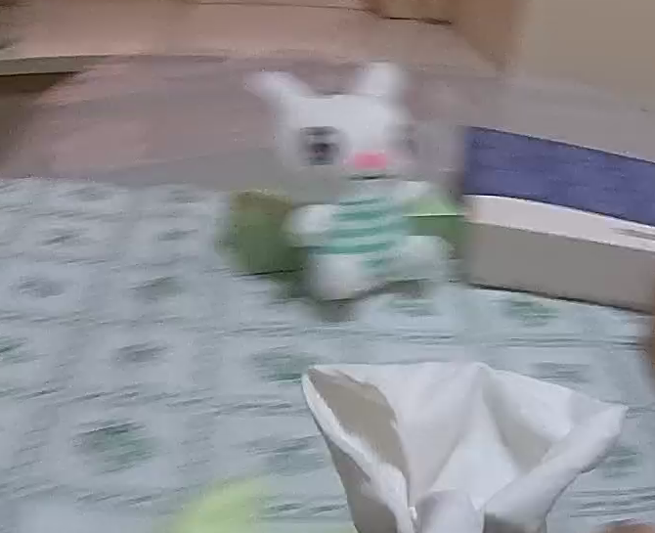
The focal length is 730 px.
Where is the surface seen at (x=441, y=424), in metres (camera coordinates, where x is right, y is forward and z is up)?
(0.025, 0.160, -0.035)

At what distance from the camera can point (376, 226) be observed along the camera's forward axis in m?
0.559

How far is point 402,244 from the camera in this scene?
0.578 metres

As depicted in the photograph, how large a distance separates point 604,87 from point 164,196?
1.047m

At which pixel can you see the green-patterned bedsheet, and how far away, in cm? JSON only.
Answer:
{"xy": [22, 364], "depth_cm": 45.9}

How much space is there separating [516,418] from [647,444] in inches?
13.30

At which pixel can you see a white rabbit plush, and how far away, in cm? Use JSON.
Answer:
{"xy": [358, 189], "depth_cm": 54.7}

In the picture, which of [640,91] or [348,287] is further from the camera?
[640,91]

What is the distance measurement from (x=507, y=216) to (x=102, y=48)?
1090mm

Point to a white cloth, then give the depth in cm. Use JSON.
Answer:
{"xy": [464, 444], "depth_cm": 16.0}

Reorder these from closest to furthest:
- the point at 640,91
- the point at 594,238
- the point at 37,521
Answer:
the point at 37,521
the point at 594,238
the point at 640,91

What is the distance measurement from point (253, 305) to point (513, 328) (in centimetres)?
20.2

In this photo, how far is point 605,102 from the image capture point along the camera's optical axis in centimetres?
129.6

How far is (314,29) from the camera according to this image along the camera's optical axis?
169.3 cm

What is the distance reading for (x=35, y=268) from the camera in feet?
1.865

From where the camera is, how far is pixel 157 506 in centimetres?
36.6

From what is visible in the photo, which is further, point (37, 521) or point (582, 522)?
point (582, 522)

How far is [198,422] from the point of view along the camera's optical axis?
429 millimetres

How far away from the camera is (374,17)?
1.954 meters

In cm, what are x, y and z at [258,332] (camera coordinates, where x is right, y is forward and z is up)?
(-5.0, 52.1, -4.6)

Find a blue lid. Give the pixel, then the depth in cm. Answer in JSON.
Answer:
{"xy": [628, 186], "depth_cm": 71.3}
